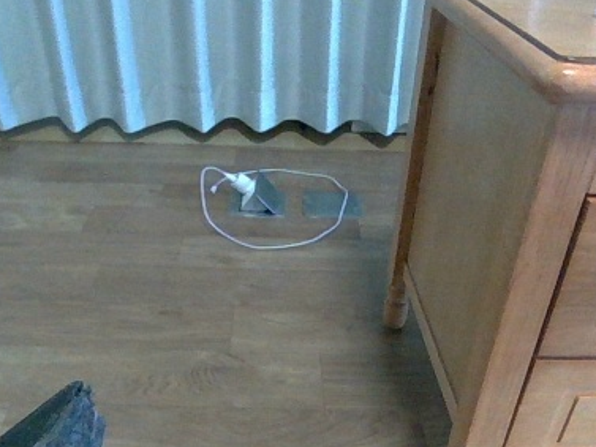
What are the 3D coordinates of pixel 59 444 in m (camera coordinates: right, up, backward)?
(-0.032, -0.030, -0.082)

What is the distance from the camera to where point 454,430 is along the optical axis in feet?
1.99

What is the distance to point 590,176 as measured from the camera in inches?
17.16

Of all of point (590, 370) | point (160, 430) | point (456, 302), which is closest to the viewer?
point (590, 370)

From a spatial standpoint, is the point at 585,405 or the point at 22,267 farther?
the point at 22,267

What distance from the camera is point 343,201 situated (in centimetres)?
136.2

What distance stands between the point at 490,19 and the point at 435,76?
9.34 inches

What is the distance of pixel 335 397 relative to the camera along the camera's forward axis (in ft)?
2.77

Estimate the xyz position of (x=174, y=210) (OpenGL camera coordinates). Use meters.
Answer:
(-0.250, 0.024, -1.288)

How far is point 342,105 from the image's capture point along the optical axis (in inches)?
63.55

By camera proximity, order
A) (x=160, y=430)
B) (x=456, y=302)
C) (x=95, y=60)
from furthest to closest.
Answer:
1. (x=95, y=60)
2. (x=160, y=430)
3. (x=456, y=302)

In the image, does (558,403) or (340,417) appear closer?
(558,403)

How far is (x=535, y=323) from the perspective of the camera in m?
0.50

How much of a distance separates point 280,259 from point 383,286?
0.19 metres

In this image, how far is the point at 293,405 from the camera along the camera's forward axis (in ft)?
2.71

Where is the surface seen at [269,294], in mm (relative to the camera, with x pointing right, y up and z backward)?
(-47, -120, -1047)

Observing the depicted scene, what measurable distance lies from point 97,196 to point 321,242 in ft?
1.61

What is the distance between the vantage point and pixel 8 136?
1584 mm

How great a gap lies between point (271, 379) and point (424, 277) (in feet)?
0.85

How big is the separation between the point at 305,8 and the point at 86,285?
82.8 centimetres

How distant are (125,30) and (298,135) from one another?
19.41 inches

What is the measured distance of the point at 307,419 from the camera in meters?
0.81

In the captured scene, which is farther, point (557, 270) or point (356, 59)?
point (356, 59)
